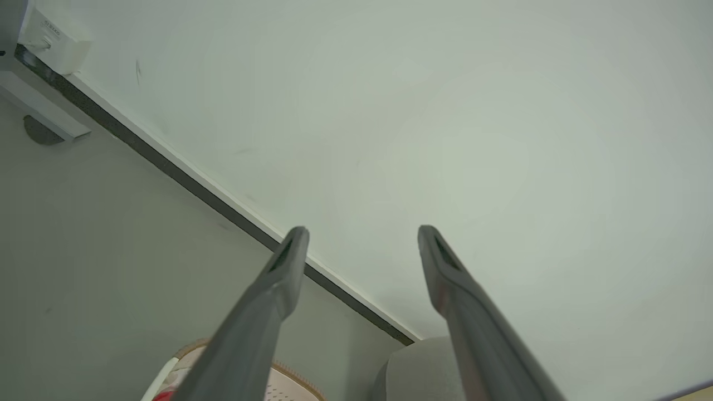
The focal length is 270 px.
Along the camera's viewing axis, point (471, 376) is 6 cm out.
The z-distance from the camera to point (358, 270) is 83 cm.
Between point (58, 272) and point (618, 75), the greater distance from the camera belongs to point (618, 75).
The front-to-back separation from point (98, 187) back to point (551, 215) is 17 cm.
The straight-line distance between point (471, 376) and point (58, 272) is 62 cm.
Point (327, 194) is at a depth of 69 cm.
